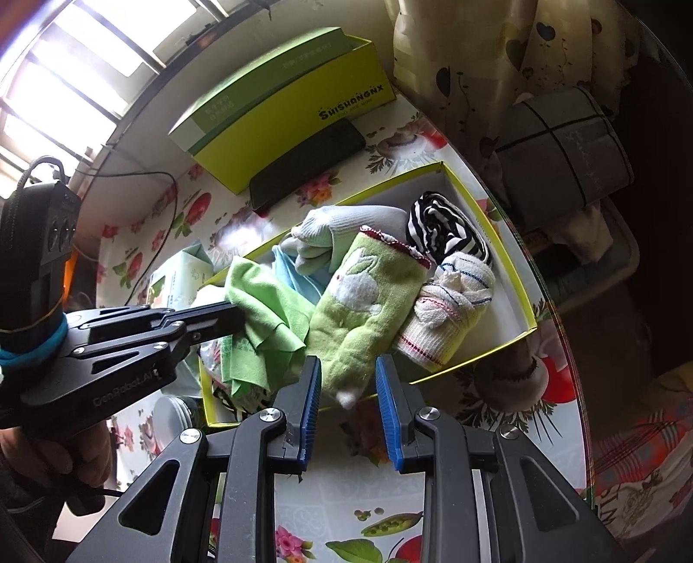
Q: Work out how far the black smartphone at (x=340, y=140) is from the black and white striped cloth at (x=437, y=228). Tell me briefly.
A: I'd say 7 inches.
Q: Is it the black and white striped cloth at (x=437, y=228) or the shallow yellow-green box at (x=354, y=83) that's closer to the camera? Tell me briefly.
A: Should be the black and white striped cloth.
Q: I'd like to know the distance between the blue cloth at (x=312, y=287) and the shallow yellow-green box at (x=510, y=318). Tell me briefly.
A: Approximately 6 inches.
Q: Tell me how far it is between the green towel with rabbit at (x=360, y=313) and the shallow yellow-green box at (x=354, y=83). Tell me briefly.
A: 12 inches or so.
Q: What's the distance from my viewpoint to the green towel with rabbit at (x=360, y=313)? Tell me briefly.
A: It's 7 inches away.
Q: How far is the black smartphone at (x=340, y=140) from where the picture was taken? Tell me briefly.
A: 11 inches.
